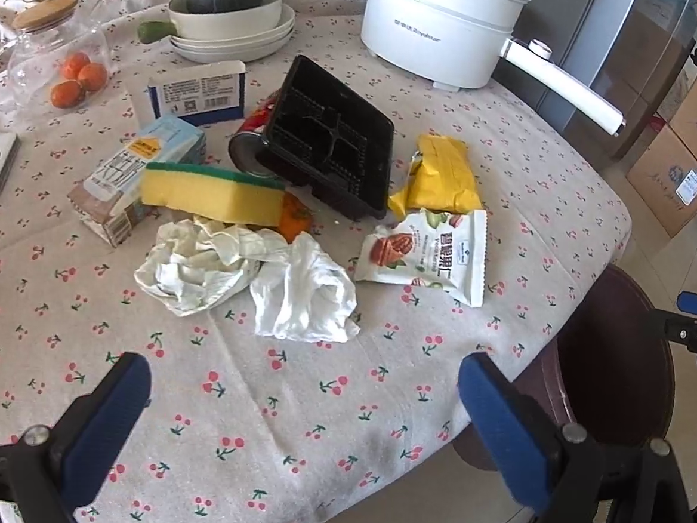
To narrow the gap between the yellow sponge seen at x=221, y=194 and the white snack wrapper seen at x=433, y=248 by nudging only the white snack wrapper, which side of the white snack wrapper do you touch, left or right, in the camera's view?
right
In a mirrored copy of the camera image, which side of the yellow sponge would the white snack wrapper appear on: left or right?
left
